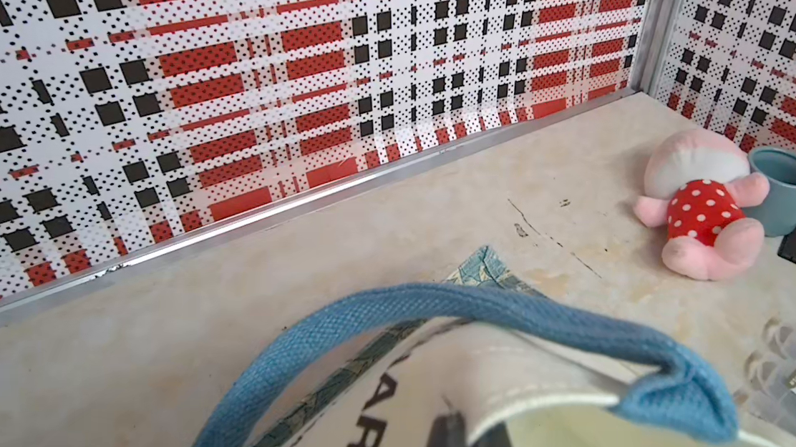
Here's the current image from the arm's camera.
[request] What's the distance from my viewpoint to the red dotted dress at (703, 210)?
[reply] about 50.4 cm
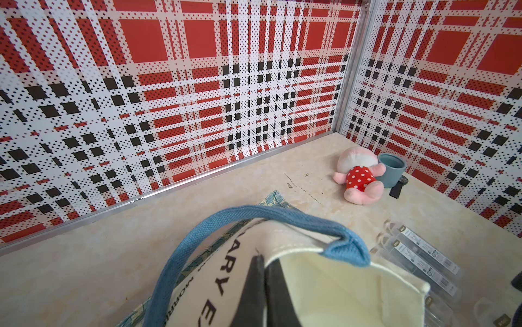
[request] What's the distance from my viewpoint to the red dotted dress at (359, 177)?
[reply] about 49.6 cm
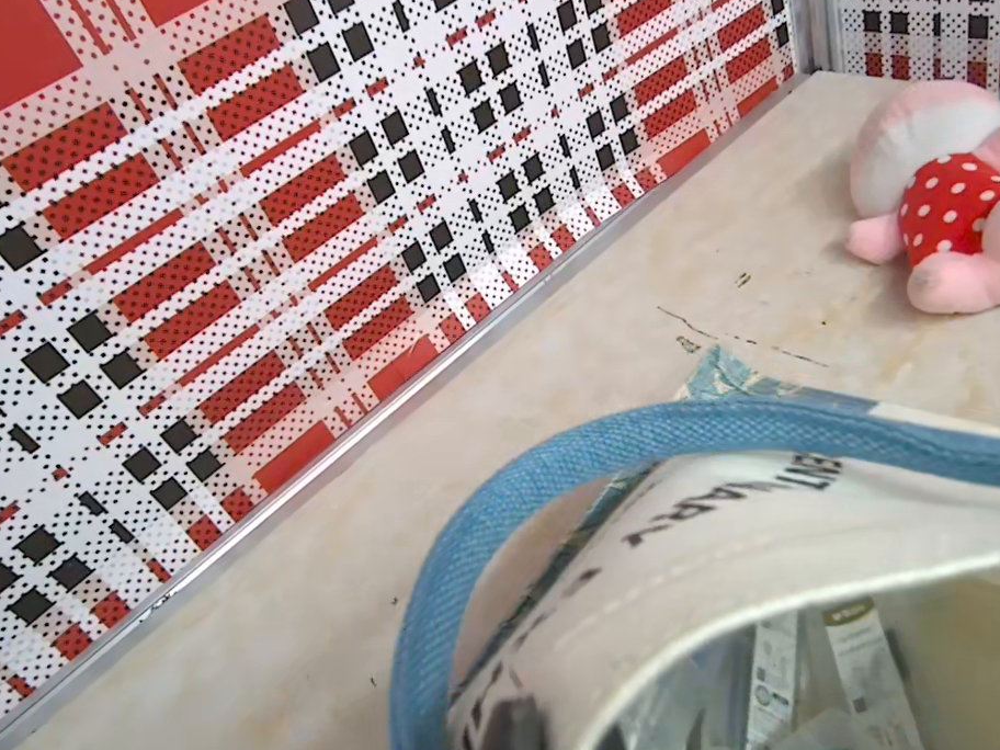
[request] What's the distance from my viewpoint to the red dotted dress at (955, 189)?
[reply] about 48.0 cm
